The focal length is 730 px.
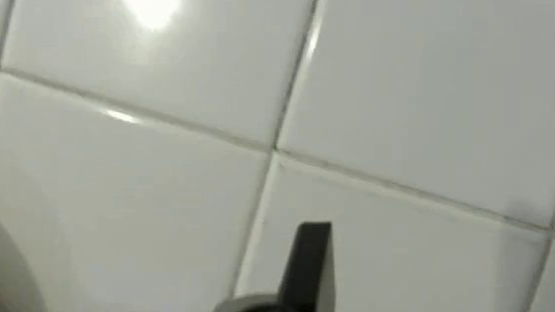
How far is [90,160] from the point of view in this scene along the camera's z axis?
0.995 ft

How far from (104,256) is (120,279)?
1.1 cm

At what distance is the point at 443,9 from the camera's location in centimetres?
26.6

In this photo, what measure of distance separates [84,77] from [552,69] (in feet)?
0.590

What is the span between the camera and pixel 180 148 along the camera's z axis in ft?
0.966

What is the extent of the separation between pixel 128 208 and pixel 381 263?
10.2cm

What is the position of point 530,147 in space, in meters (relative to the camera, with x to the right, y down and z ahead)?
(0.095, -0.003, 0.263)

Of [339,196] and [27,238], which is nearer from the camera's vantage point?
[339,196]

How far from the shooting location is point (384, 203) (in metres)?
0.278

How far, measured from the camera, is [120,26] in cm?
29.4

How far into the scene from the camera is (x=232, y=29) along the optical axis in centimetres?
28.4

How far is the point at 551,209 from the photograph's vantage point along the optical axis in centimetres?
26.4

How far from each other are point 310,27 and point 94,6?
8.4 cm

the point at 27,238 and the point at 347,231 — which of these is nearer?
the point at 347,231

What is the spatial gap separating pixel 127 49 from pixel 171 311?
0.105 meters

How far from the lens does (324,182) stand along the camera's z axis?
28.2 cm

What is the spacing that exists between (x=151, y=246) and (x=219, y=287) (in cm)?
3.1

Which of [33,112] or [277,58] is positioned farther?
[33,112]

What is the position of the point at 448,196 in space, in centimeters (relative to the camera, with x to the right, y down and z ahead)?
(6.5, 1.5, 27.2)

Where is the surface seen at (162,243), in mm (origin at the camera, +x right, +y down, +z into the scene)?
(-44, 35, 300)

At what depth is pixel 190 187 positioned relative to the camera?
29.5 cm
